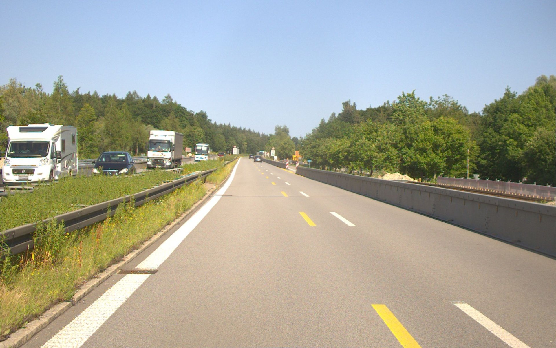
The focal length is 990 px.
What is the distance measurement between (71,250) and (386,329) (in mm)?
4999

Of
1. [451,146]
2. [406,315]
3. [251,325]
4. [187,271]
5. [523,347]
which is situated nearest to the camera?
[523,347]

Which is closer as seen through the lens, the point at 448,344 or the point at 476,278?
the point at 448,344

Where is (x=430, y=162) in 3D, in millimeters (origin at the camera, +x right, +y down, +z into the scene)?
(10590, -566, 67996)

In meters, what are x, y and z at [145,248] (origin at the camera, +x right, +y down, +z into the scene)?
(-2.09, 1.25, 15.89)

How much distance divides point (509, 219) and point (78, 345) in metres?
12.5

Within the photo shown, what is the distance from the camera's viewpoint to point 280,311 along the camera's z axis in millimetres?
9969

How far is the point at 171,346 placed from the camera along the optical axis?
811 centimetres

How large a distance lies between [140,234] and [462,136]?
52.5 m

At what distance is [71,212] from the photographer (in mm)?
13985

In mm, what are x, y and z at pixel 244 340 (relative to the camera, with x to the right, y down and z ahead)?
(-266, 1418, 8360)

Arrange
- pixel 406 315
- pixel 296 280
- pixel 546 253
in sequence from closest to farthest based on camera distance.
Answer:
pixel 406 315 < pixel 296 280 < pixel 546 253

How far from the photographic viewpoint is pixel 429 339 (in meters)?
8.42

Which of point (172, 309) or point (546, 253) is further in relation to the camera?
point (546, 253)

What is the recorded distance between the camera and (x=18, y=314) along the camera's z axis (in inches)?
331

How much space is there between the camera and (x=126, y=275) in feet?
42.3

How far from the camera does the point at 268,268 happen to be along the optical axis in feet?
45.9

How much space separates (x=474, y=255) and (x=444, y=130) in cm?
5349

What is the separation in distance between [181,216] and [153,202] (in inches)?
66.8

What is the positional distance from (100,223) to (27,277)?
5.62 meters

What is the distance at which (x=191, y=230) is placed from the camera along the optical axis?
20.8 meters

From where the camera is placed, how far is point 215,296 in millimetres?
10984
